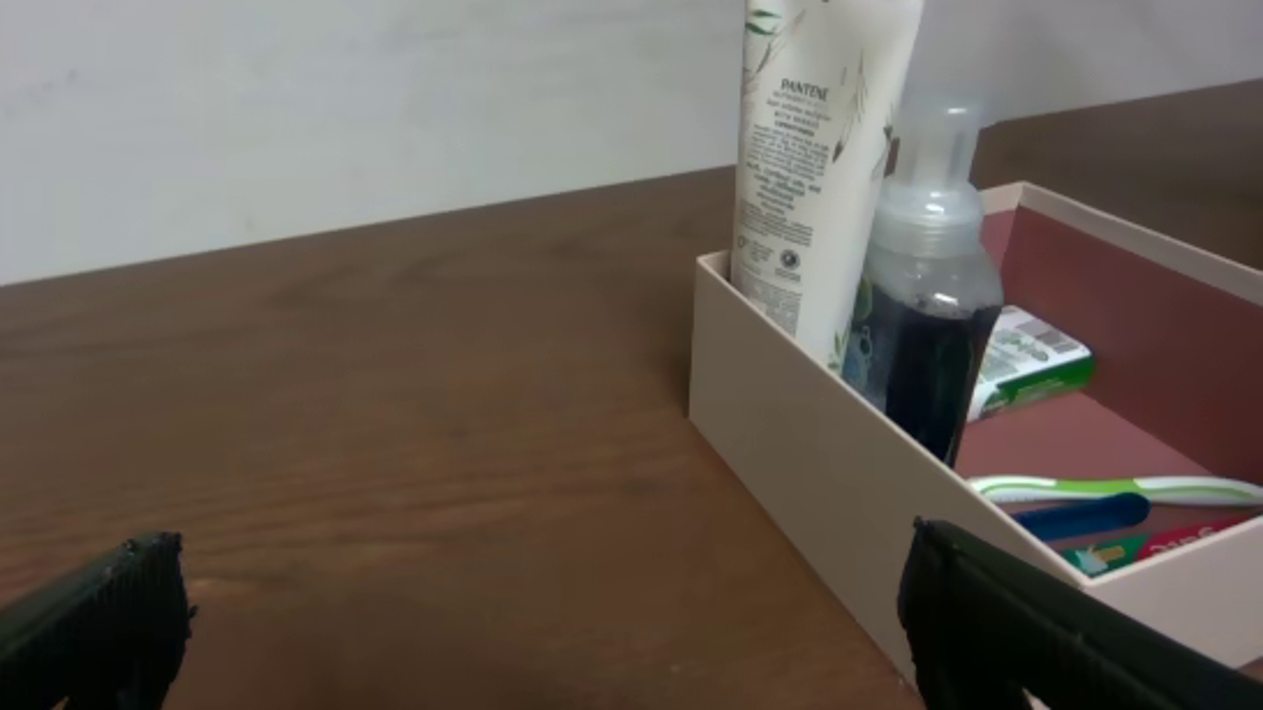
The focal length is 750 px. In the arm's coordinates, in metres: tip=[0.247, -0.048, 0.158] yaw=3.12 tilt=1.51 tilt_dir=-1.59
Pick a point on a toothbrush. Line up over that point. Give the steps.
Toothbrush: pixel (1199, 491)
Spot straight below the gripper: below the image
Gap right in the image ~ 0.265 m
Gap up in the image ~ 0.157 m
Image right, in the arm's axes = (cos(yaw), sin(yaw)) = (cos(3.12), sin(3.12)) = (-1.000, 0.022)
Image up, in the arm's axes = (-sin(yaw), cos(yaw)) = (-0.022, -1.000)
Move = gap right * image right + gap up * image up = 0.265 * (-1.000, 0.022) + 0.157 * (-0.022, -1.000) = (-0.268, -0.151) m
New position = tip + move = (0.247, -0.048) + (-0.268, -0.151) = (-0.021, -0.199) m
Length of the move = sqrt((-0.268)**2 + (-0.151)**2) = 0.308 m
Lined up to begin with (within 0.02 m)? 0.308 >= 0.02, so no
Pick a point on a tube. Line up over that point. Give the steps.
Tube: pixel (833, 17)
Spot straight below the gripper: below the image
Gap right in the image ~ 0.106 m
Gap up in the image ~ 0.201 m
Image right, in the arm's axes = (cos(yaw), sin(yaw)) = (cos(3.12), sin(3.12)) = (-1.000, 0.022)
Image up, in the arm's axes = (-sin(yaw), cos(yaw)) = (-0.022, -1.000)
Move = gap right * image right + gap up * image up = 0.106 * (-1.000, 0.022) + 0.201 * (-0.022, -1.000) = (-0.110, -0.199) m
New position = tip + move = (0.247, -0.048) + (-0.110, -0.199) = (0.137, -0.247) m
Length of the move = sqrt((-0.110)**2 + (-0.199)**2) = 0.227 m
Lined up to begin with (within 0.02 m)? 0.227 >= 0.02, so no
